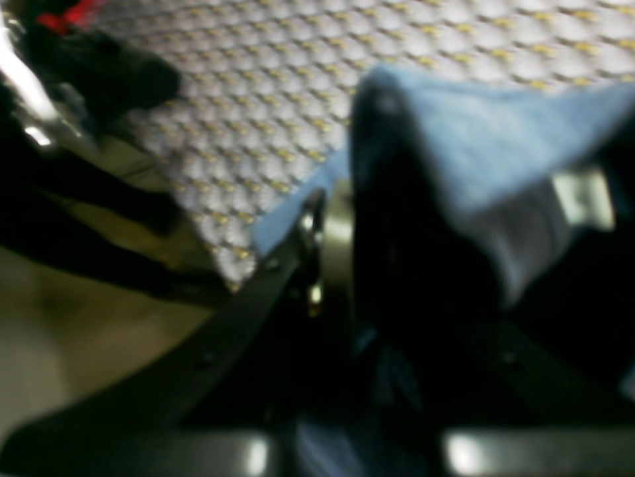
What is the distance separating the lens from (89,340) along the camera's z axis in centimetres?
142.3

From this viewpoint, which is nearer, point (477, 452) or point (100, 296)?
point (477, 452)

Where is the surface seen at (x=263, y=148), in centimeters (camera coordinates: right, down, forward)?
(-4.5, -7.7, 31.9)

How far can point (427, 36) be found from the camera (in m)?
0.28

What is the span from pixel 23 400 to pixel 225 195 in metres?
1.45

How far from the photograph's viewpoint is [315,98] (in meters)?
0.31

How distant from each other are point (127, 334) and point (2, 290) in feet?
1.85

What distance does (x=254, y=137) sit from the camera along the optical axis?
0.33 meters

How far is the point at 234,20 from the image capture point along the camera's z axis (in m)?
0.37

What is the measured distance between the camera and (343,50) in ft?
1.02

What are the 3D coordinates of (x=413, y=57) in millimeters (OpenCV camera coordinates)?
(77, -144, 282)

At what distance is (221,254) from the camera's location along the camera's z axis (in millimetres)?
310

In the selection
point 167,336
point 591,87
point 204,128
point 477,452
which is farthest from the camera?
point 167,336

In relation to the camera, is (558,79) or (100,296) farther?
(100,296)

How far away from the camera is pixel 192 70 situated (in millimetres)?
373

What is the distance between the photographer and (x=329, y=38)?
1.043 ft

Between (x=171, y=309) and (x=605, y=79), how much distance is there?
4.392 ft

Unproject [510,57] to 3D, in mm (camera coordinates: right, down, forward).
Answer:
(142, -134, 252)

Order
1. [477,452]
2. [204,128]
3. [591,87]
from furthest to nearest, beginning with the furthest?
[204,128] → [591,87] → [477,452]

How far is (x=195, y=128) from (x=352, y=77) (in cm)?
15.5

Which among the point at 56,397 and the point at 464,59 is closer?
the point at 464,59

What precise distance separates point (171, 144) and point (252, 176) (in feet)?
0.33

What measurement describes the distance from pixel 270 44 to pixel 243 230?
17.7 centimetres
